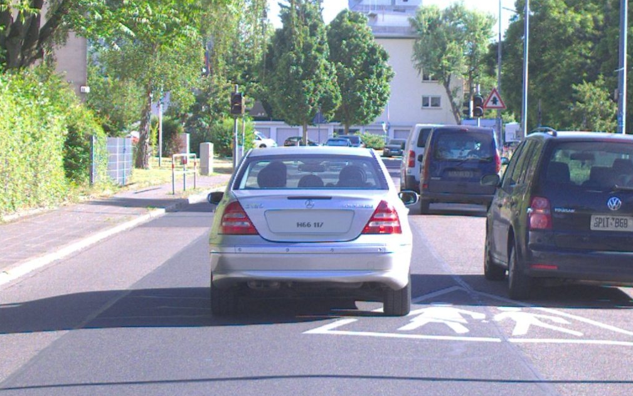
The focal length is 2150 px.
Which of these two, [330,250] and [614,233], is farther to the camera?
[614,233]

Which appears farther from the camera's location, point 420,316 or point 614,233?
point 614,233

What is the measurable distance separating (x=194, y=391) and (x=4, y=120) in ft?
70.1

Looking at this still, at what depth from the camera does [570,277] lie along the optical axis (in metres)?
19.7

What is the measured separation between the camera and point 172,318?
59.6 feet

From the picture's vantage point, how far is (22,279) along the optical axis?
903 inches

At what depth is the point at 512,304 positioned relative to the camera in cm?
2029

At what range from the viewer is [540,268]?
20.2m

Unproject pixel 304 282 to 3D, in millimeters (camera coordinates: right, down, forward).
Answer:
(-93, 650, 16781)

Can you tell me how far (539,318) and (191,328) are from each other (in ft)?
11.0

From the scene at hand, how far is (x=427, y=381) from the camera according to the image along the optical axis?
1375 centimetres

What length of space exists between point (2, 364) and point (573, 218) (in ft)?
21.7

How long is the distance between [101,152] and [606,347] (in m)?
33.6

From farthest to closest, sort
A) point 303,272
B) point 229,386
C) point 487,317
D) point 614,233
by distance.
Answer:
point 614,233 → point 487,317 → point 303,272 → point 229,386

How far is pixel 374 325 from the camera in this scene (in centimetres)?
1760

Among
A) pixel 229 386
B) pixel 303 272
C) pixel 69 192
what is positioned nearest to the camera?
pixel 229 386

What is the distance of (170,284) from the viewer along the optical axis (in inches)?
883

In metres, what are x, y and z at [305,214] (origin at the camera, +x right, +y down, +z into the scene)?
(-0.09, 0.13, 16.84)

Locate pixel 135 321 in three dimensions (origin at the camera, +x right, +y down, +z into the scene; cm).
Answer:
(-152, 103, 1813)

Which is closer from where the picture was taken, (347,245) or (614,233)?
(347,245)

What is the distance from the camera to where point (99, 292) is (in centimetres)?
2154

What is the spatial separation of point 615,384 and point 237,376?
246cm

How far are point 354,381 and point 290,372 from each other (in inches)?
32.8
